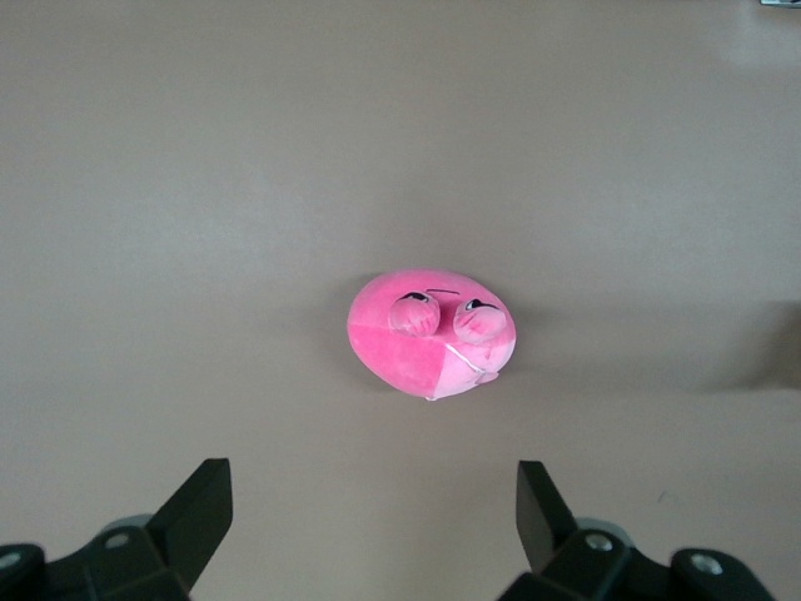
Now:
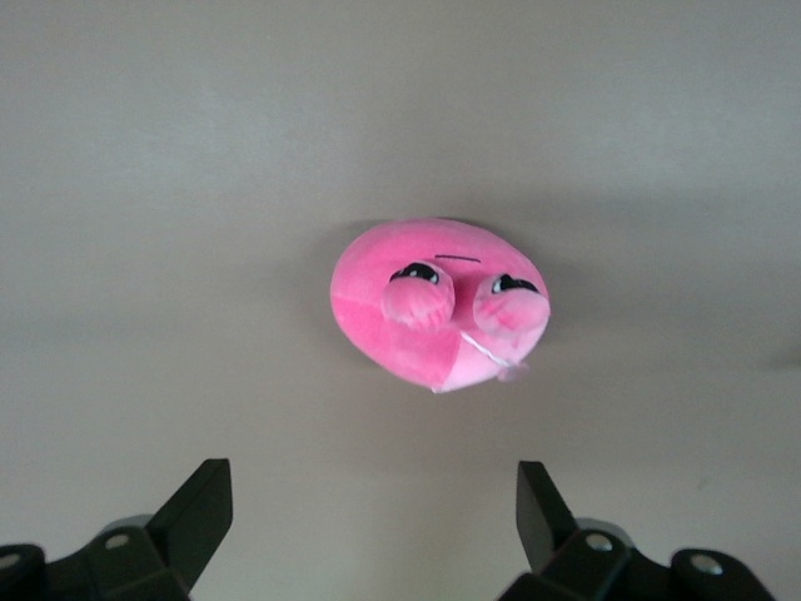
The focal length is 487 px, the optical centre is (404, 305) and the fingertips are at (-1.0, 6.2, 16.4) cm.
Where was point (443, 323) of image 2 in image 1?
[432, 332]
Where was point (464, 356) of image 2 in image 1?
[449, 363]
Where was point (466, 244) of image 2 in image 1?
[449, 282]
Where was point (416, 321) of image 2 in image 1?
[412, 326]
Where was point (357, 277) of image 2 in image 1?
[369, 308]
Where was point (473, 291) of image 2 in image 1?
[453, 312]
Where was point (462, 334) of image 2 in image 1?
[447, 346]
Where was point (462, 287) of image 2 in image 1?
[445, 310]
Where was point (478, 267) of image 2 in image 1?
[458, 297]
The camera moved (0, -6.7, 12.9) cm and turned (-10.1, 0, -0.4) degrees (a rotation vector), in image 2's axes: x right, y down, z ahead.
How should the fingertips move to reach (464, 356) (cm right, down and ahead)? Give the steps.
Same point in image 1: (449, 363)
Lens distortion: small
Without the rotation = (449, 363) rotated by (10.1, 0, 0.4) degrees = (449, 277)
Parallax in y = 277 - 356 = -79 px
Pixels from centre = 277 - 305 = -28 px
Depth = (focal length · move down - pixels from centre · move ahead) / parallax = (487 · (-6.7) - (-28) · 12.9) / (-79) = (-3262.9 - (-361.2)) / (-79) = -2901.7 / (-79) = 36.7 cm
Right of the camera = (x - centre x) · depth / focal length = (464 - 404) · 36.7 / 487 = 4.5 cm
Down from the camera = (y - centre y) · depth / focal length = (356 - 305) · 36.7 / 487 = 3.8 cm
From the fingertips = (right, down, depth) - fingertips = (4.5, 3.8, 36.7) - (-1.0, 6.2, 16.4) = (5.5, -2.4, 20.3) cm
Between the fingers? no
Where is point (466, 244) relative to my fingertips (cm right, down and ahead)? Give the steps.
Same point in image 1: (449, 282)
Lens distortion: small
Without the rotation = (449, 282) rotated by (10.1, 0, 0.4) degrees = (451, 195)
Parallax in y = 195 - 244 = -49 px
Pixels from centre = 195 - 305 = -110 px
Depth = (focal length · move down - pixels from centre · move ahead) / parallax = (487 · (-6.7) - (-110) · 12.9) / (-49) = (-3262.9 - (-1419)) / (-49) = -1843.9 / (-49) = 37.6 cm
Right of the camera = (x - centre x) · depth / focal length = (466 - 404) · 37.6 / 487 = 4.8 cm
Down from the camera = (y - centre y) · depth / focal length = (244 - 305) · 37.6 / 487 = -4.7 cm
From the fingertips = (right, down, depth) - fingertips = (4.8, -4.7, 37.6) - (-1.0, 6.2, 16.4) = (5.8, -10.9, 21.2) cm
Between the fingers? no
